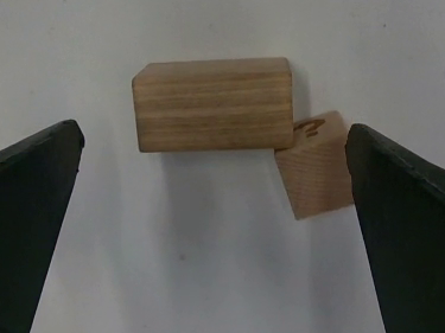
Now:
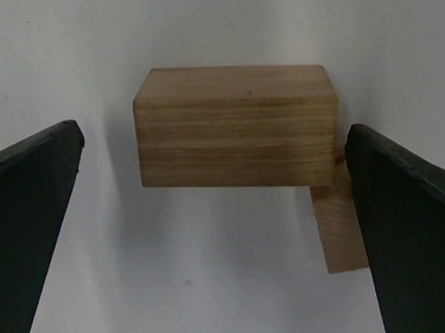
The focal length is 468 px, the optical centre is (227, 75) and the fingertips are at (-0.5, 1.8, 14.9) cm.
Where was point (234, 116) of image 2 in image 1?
[210, 89]
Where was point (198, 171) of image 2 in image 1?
[184, 136]
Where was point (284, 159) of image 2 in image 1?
[251, 125]
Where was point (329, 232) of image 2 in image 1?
[291, 181]
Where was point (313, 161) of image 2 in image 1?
[275, 126]
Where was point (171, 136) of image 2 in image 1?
[162, 108]
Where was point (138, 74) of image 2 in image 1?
[138, 67]
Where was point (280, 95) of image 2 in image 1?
[246, 72]
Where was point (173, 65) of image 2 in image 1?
[167, 60]
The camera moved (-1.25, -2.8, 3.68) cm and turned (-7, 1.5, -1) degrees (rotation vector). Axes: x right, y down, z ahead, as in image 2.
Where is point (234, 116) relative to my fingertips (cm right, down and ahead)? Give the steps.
Match in image 1: (210, 89)
Lens distortion: small
Without the rotation = (210, 89) rotated by (7, -1.5, 1) degrees = (198, 31)
Disparity in y = 31 - 116 = -85 px
Pixels from centre = 31 - 75 = -44 px
Depth = (focal length · move down - pixels from centre · move ahead) / disparity = (468 · (-2.8) - (-44) · 3.68) / (-85) = (-1310.4 - (-161.92)) / (-85) = -1148.48 / (-85) = 13.5 cm
Right of the camera = (x - centre x) · depth / focal length = (234 - 227) · 13.5 / 468 = 0.2 cm
Down from the camera = (y - centre y) · depth / focal length = (116 - 75) · 13.5 / 468 = 1.2 cm
From the fingertips = (right, down, depth) - fingertips = (0.2, 1.2, 13.5) - (-0.5, 1.8, 14.9) = (0.7, -0.6, -1.4) cm
Is that point where the fingertips would close? maybe
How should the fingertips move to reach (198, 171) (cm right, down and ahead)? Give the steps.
Match in image 1: (184, 136)
Lens distortion: small
Without the rotation = (184, 136) rotated by (7, -1.5, 1) degrees = (171, 78)
Disparity in y = 78 - 171 = -93 px
Pixels from centre = 78 - 75 = 3 px
Depth = (focal length · move down - pixels from centre · move ahead) / disparity = (468 · (-2.8) - 3 · 3.68) / (-93) = (-1310.4 - 11.04) / (-93) = -1321.44 / (-93) = 14.2 cm
Right of the camera = (x - centre x) · depth / focal length = (198 - 227) · 14.2 / 468 = -0.9 cm
Down from the camera = (y - centre y) · depth / focal length = (171 - 75) · 14.2 / 468 = 2.9 cm
From the fingertips = (right, down, depth) - fingertips = (-0.9, 2.9, 14.2) - (-0.5, 1.8, 14.9) = (-0.4, 1.1, -0.7) cm
Is that point where the fingertips would close? yes
